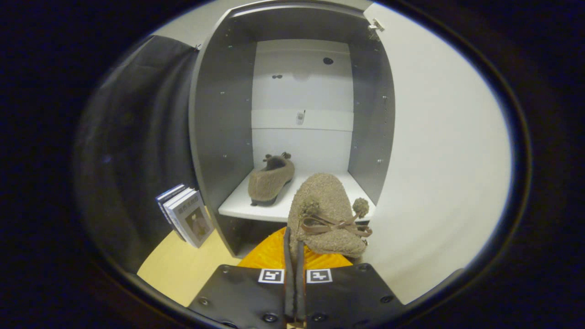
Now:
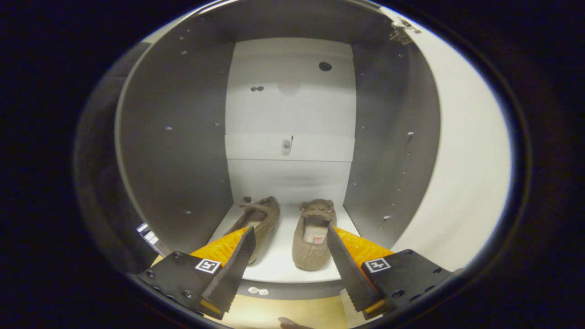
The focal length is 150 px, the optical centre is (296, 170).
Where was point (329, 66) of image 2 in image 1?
[331, 61]
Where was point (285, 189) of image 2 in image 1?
[299, 151]
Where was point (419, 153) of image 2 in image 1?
[390, 108]
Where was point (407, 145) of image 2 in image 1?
[383, 106]
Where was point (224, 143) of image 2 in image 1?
[250, 116]
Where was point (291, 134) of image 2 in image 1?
[303, 109]
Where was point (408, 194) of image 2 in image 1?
[388, 136]
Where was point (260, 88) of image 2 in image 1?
[279, 76]
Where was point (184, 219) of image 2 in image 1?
[221, 160]
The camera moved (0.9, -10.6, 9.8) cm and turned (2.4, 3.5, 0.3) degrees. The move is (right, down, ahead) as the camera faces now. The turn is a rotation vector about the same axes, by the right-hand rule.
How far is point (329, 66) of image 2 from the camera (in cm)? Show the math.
Match in image 1: (331, 61)
Lens distortion: too large to triangulate
Estimated depth ≈ 30.4 cm
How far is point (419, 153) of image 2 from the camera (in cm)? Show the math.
Match in image 1: (390, 108)
Lens distortion: too large to triangulate
Estimated depth ≈ 14.4 cm
